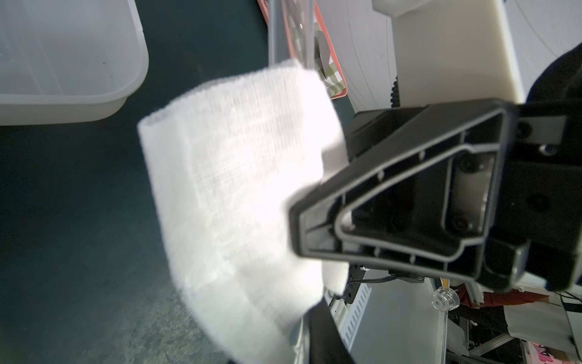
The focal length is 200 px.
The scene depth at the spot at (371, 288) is 444 millimeters.
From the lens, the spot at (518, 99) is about 81 millimeters away.
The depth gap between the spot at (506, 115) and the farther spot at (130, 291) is 116 millimeters.
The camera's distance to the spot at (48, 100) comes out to 131 millimeters.
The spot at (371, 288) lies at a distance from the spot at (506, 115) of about 462 millimeters.
